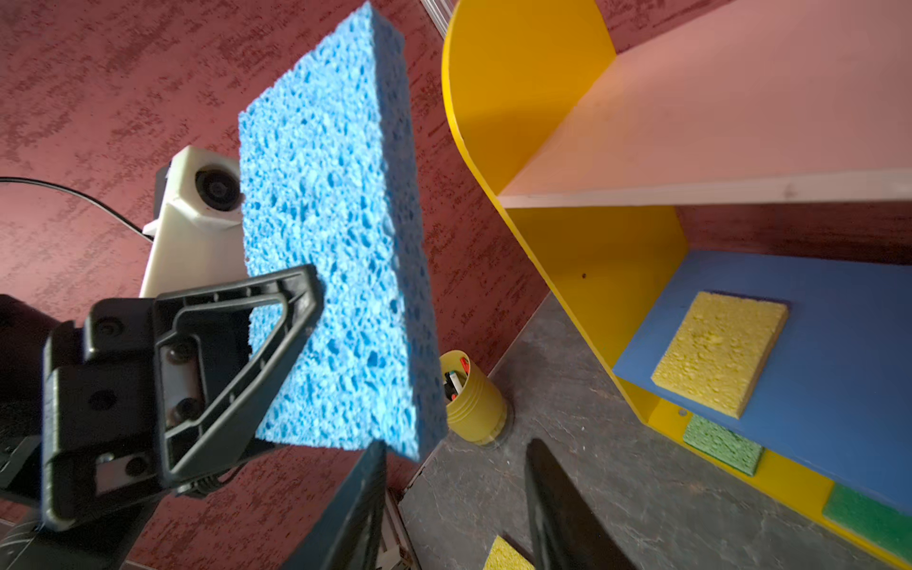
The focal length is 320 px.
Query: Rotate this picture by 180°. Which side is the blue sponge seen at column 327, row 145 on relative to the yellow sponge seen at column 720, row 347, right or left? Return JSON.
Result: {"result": "right"}
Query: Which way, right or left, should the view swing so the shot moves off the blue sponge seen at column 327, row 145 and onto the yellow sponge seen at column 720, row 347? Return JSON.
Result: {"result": "right"}
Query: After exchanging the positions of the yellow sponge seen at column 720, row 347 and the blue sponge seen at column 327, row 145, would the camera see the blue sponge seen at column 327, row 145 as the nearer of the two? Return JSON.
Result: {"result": "no"}
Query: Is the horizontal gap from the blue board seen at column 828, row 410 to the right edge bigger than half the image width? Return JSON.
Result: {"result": "no"}
